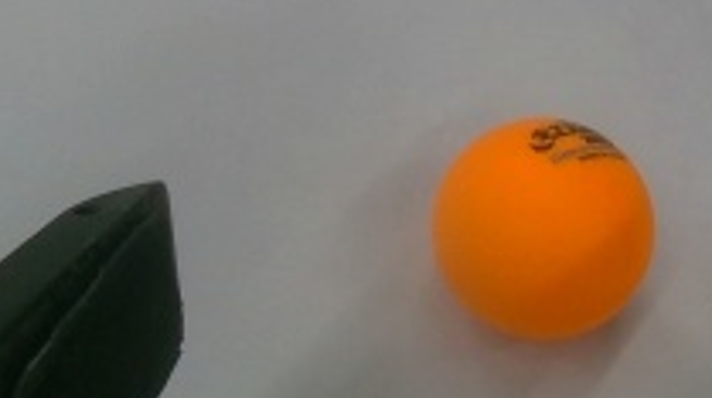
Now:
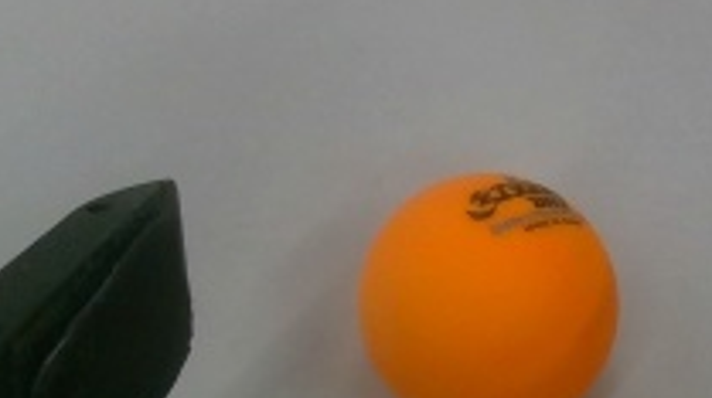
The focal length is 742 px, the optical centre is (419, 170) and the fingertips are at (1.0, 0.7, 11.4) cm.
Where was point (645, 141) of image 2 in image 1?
[675, 101]
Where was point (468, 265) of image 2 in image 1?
[530, 190]
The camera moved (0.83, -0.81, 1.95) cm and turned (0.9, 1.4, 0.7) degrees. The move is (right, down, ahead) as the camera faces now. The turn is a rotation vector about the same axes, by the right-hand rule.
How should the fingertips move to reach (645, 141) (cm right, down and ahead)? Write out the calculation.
In image 1: (675, 101)
Lens distortion: small
Corrected for the turn = (675, 101) rotated by (-0.9, -1.4, -0.7) degrees = (654, 110)
Parallax in y = 110 − 141 = -31 px
Pixels from centre = 110 − 170 = -60 px
Depth = (focal length × move down − pixels from centre × move ahead) / parallax = (742 × (-0.81) − (-60) × 1.95) / (-31) = (-601.02 − (-117)) / (-31) = -484.02 / (-31) = 15.6 cm
Right of the camera = (x − centre x) × depth / focal length = (645 − 419) × 15.6 / 742 = 4.8 cm
Down from the camera = (y − centre y) × depth / focal length = (141 − 170) × 15.6 / 742 = -0.6 cm
Offset = (right, down, depth) − fingertips = (4.8, -0.6, 15.6) − (1.0, 0.7, 11.4) = (3.8, -1.3, 4.2) cm
Would closing now pinch that exact spot? no
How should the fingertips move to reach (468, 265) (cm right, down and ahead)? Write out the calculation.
In image 1: (530, 190)
Lens distortion: small
Corrected for the turn = (530, 190) rotated by (-0.9, -1.4, -0.7) degrees = (512, 200)
Parallax in y = 200 − 265 = -65 px
Pixels from centre = 200 − 170 = 30 px
Depth = (focal length × move down − pixels from centre × move ahead) / parallax = (742 × (-0.81) − 30 × 1.95) / (-65) = (-601.02 − 58.5) / (-65) = -659.52 / (-65) = 10.1 cm
Right of the camera = (x − centre x) × depth / focal length = (468 − 419) × 10.1 / 742 = 0.7 cm
Down from the camera = (y − centre y) × depth / focal length = (265 − 170) × 10.1 / 742 = 1.3 cm
Offset = (right, down, depth) − fingertips = (0.7, 1.3, 10.1) − (1.0, 0.7, 11.4) = (-0.3, 0.6, -1.3) cm
Would closing now pinch that exact spot? yes
